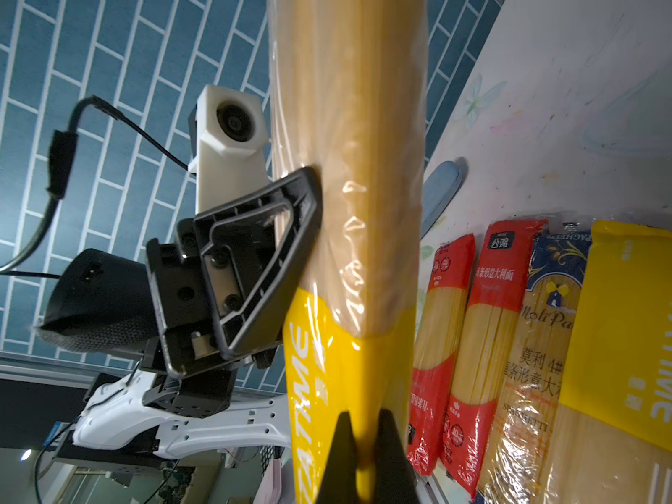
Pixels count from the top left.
Question: Tell me the distance from the camera to the spot at (637, 399). Report lengths in inches. Leave out the unit.
Answer: 7.2

Question: The yellow pack at (649, 328) or the spot at (638, 138), which one's closer?
Answer: yellow pack at (649, 328)

Question: The spot at (426, 370) vs the spot at (605, 281), which is nearer the lens?
Answer: spot at (605, 281)

Question: Is the spot at (623, 117) more in the foreground than the spot at (98, 50)? Write 1 for yes and 0 for no.
Answer: 1

Question: Give me the range from the camera to the spot at (324, 203). Report lengths in inches. Leave out the unit.
Answer: 3.1

Question: Determine the distance from the spot at (426, 370) to the spot at (605, 281). Report lengths in inches. Leave out the unit.
Answer: 8.7

